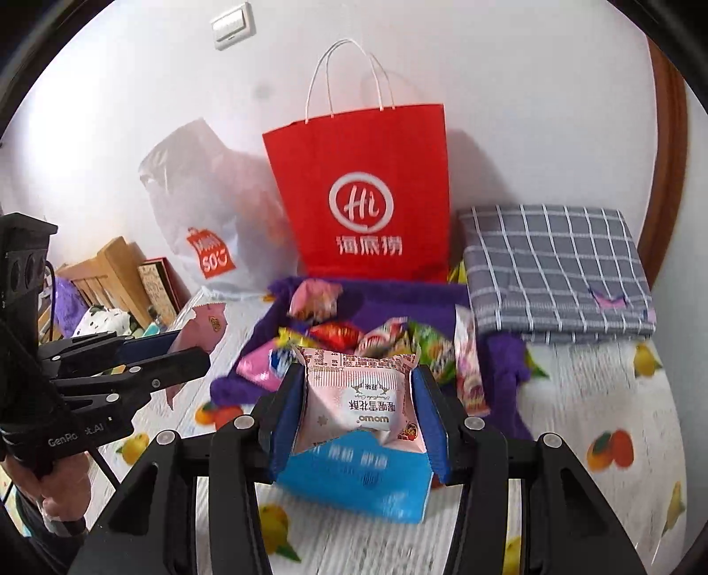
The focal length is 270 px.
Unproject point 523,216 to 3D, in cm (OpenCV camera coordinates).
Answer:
(27.0, -14.0, 37.6)

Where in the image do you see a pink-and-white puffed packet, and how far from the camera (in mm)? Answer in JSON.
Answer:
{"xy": [359, 394], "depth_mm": 106}

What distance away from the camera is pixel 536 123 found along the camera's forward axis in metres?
0.298

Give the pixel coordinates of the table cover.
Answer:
[611,398]

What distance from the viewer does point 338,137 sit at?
28.0 centimetres

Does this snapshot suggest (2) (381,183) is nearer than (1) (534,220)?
Yes

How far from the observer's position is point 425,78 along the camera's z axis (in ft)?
0.993

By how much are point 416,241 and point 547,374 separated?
0.249 meters

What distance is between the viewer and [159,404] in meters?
0.320

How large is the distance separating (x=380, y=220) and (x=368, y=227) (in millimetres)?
20

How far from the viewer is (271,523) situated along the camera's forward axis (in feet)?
0.646

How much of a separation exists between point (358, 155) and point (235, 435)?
1.016 ft

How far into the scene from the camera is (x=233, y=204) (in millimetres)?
352

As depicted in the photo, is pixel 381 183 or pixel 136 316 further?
pixel 136 316

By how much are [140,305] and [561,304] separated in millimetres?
1147

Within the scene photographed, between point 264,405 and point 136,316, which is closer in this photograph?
point 264,405

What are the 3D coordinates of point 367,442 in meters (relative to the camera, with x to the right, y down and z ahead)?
(0.006, 0.119, 0.207)

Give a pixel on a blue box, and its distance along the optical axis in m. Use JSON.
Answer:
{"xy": [354, 478], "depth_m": 0.184}

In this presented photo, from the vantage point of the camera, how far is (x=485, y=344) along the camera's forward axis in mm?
310

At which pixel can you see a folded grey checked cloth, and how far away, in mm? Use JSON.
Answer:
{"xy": [553, 270], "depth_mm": 324}

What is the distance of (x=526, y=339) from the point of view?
0.303 m
